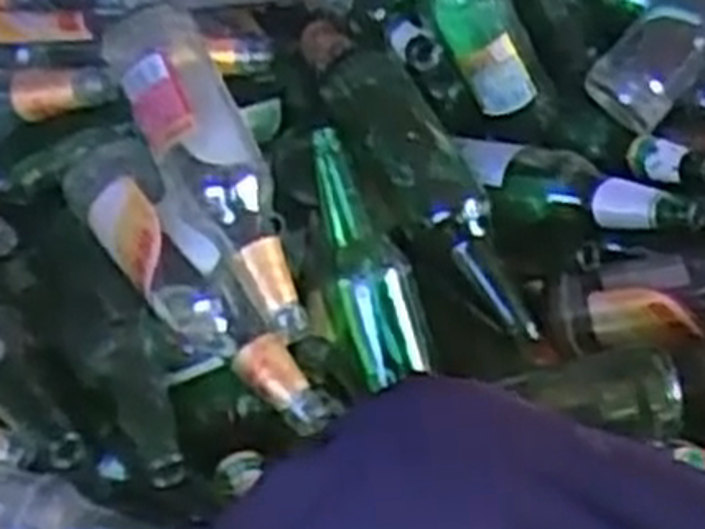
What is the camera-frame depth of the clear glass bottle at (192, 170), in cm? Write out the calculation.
Opposite edges: (158, 4), (288, 340)
Real span across the line of sight ≈ 26.0 cm
Span in the image = √((288 − 158)² + (340 − 4)²) = 360 px
Focal length ≈ 1200 px
Distance from the camera = focal length × real span / span in the image = 1200 × 26.0 / 360 = 86.7 cm
